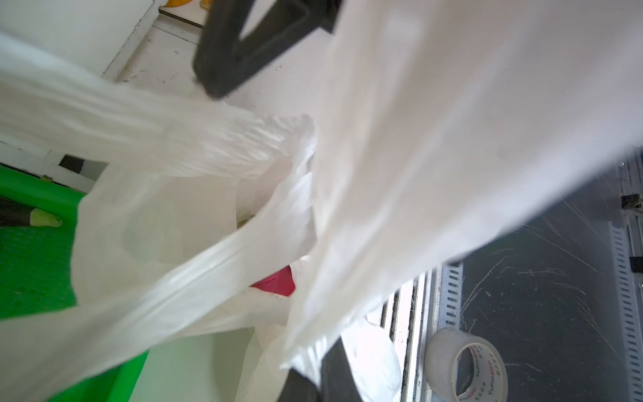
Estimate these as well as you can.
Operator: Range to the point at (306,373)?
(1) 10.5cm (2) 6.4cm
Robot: 2
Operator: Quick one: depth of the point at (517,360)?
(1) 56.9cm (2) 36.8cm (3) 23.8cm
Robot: 2
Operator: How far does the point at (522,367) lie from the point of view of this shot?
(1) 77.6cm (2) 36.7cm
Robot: 2
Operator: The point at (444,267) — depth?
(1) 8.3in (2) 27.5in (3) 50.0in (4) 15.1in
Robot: 4
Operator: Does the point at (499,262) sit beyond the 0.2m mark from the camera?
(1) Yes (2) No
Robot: 1
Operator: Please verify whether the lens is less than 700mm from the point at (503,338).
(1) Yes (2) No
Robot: 1
